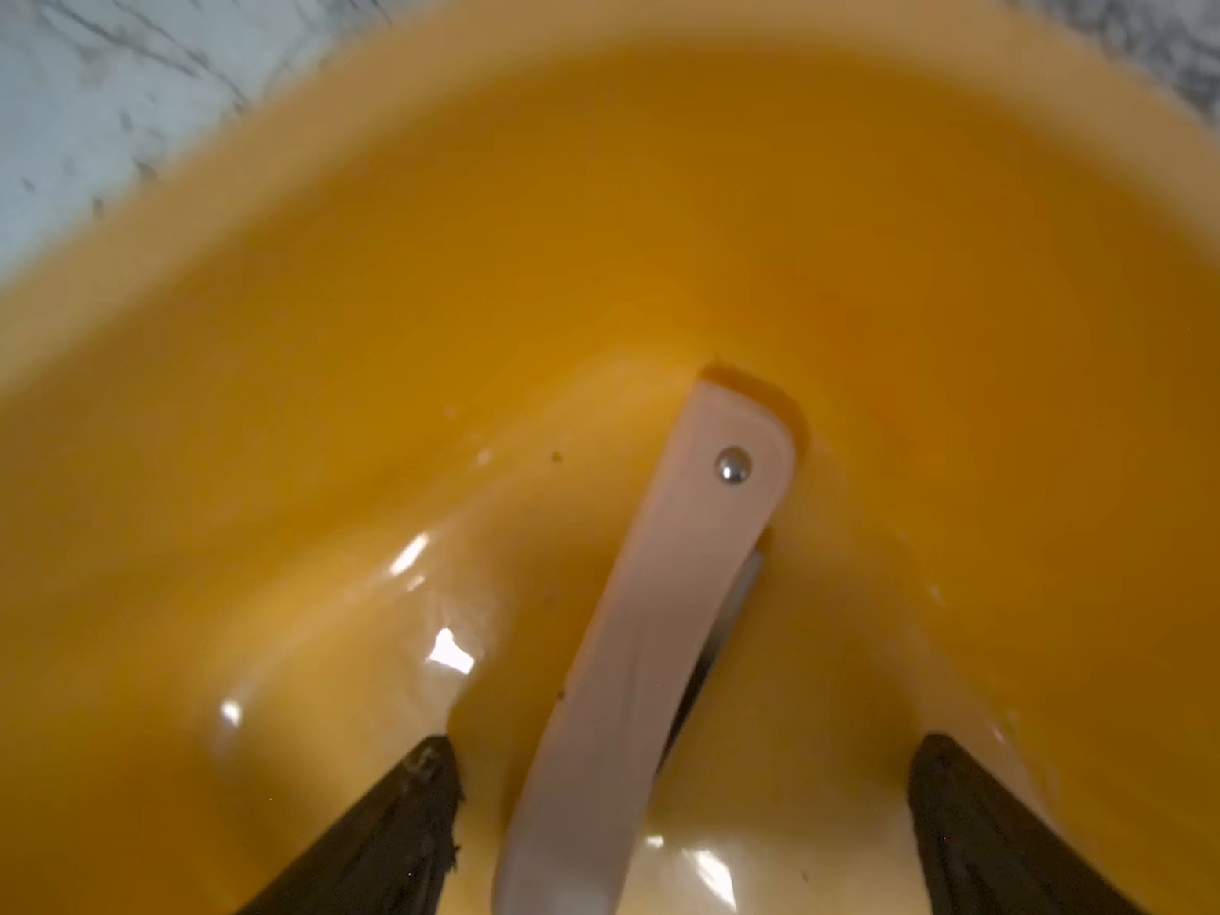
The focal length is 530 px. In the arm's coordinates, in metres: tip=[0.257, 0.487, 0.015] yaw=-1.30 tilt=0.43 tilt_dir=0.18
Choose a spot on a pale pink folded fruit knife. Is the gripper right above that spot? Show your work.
Pale pink folded fruit knife: at (651, 653)
Spot straight below the gripper: (675, 759)
Error right in the picture ≈ -0.005 m
Error up in the picture ≈ 0.020 m
Picture right, in the arm's axes = (cos(yaw), sin(yaw)) = (cos(-1.30), sin(-1.30)) = (0.267, -0.964)
Picture up, in the arm's axes = (-sin(yaw), cos(yaw)) = (0.964, 0.267)
Move = error right × picture right + error up × picture up = -0.005 × (0.267, -0.964) + 0.020 × (0.964, 0.267) = (0.018, 0.010) m
New position = tip + move = (0.257, 0.487) + (0.018, 0.010) = (0.275, 0.497) m
Distance to move = √(0.018² + 0.010²) = 0.021 m
Lined up (within 0.02 m)? 0.021 ≥ 0.02, so no
